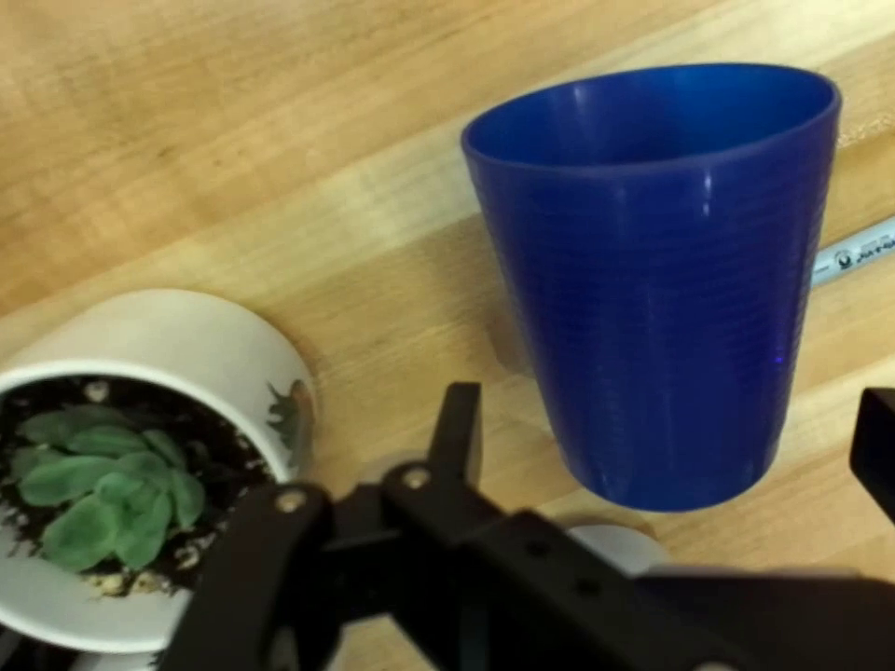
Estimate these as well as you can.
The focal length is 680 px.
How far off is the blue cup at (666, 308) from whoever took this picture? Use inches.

5.4 inches.

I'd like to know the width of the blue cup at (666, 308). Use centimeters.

6.7 centimeters.

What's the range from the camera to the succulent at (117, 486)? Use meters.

0.163 meters.

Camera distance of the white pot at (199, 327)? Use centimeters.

17.6 centimeters.

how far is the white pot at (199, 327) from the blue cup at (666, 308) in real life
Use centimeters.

12.0 centimeters.

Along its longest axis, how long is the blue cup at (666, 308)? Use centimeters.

10.9 centimeters.

